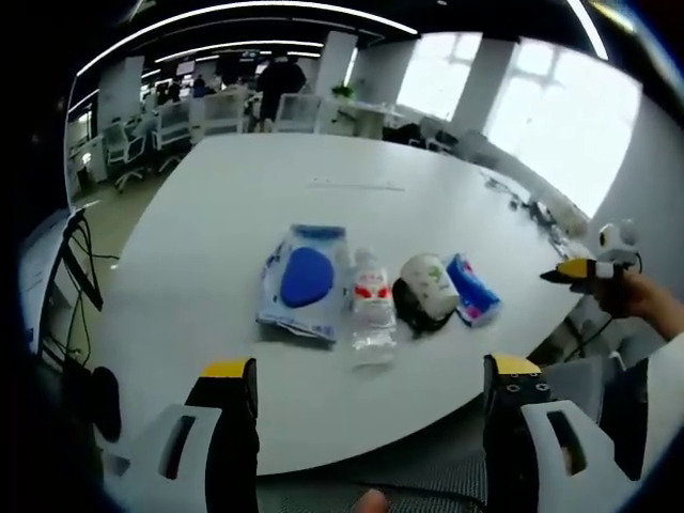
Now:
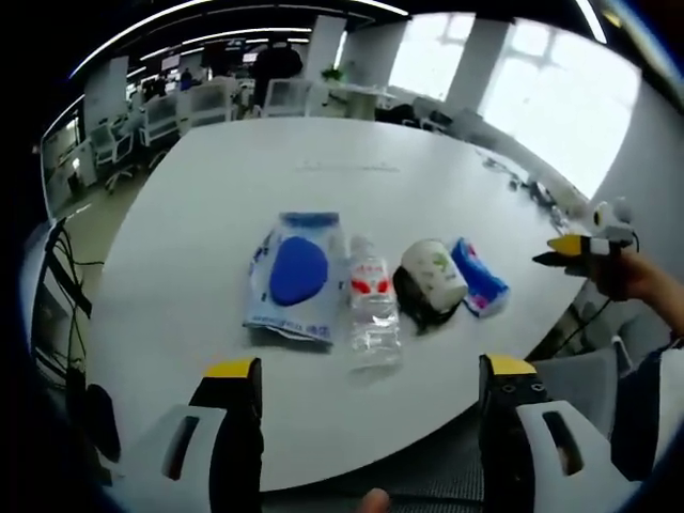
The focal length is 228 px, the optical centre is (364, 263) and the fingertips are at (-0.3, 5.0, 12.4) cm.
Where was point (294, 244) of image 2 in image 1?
[304, 253]
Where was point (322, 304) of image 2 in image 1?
[327, 307]
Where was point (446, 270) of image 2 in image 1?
[440, 281]
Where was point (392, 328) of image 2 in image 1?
[389, 330]
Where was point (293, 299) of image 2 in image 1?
[301, 302]
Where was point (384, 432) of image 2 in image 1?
[378, 423]
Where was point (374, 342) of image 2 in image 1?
[372, 342]
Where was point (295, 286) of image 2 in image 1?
[304, 291]
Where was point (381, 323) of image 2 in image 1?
[379, 326]
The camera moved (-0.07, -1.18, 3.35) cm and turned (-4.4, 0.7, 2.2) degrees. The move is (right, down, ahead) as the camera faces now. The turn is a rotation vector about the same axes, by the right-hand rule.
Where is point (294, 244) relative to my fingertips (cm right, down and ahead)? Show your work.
Match in image 1: (304, 253)
Lens distortion: small
Corrected for the turn = (304, 253) rotated by (4.4, -0.7, -2.2) degrees = (300, 238)
Disparity in x = 300 - 294 = 6 px, too small to triangulate
Estimated depth ≈ 32.1 cm
Right of the camera ≈ -10.3 cm
Down from the camera ≈ -2.9 cm
From the fingertips = (right, down, depth) - fingertips = (-10.3, -2.9, 32.1) - (-0.3, 5.0, 12.4) = (-10.0, -7.9, 19.7) cm
If I closed now, would that point be between the fingertips? no
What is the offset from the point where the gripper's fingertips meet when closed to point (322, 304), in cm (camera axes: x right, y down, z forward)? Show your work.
Match in image 1: (327, 307)
Lens distortion: small
Corrected for the turn = (327, 307) rotated by (4.4, -0.7, -2.2) degrees = (326, 291)
Disparity in y = 291 - 304 = -13 px
Pixels from centre = 291 - 263 = 28 px
Depth = (focal length * move down - pixels from centre * move ahead) / disparity = (228 * (-1.18) - 28 * 3.35) / (-13) = (-269.04 - 93.8) / (-13) = -362.84 / (-13) = 27.9 cm
Right of the camera ≈ -5.3 cm
Down from the camera ≈ 5.1 cm
From the fingertips = (right, down, depth) - fingertips = (-5.3, 5.1, 27.9) - (-0.3, 5.0, 12.4) = (-5.0, 0.1, 15.5) cm
If I closed now, would that point be between the fingertips? no
